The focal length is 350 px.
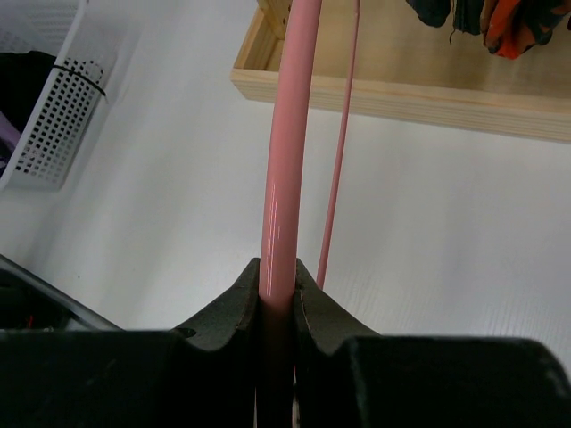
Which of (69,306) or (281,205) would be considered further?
(69,306)

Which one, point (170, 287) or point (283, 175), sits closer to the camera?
point (283, 175)

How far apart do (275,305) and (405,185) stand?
32.3cm

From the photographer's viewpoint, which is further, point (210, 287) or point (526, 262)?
point (210, 287)

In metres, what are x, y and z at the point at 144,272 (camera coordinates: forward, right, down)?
(0.485, -0.195, 0.077)

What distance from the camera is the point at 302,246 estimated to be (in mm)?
412

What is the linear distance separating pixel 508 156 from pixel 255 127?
30.4 cm

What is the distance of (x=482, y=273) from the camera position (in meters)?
0.338

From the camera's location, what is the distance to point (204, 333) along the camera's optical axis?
7.2 cm

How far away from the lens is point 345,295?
0.379 metres

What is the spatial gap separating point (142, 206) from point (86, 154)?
6.95 inches

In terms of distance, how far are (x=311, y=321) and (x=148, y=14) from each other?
72.7 centimetres

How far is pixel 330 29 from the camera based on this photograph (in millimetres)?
473

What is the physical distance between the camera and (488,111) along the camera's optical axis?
13.23 inches

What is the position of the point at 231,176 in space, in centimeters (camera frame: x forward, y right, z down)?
(47.4, -7.3, -5.4)

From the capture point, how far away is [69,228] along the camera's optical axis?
0.563 m

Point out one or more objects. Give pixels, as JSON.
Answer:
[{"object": "pink hanger", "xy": [287, 134]}]

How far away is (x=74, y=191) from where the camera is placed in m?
0.582
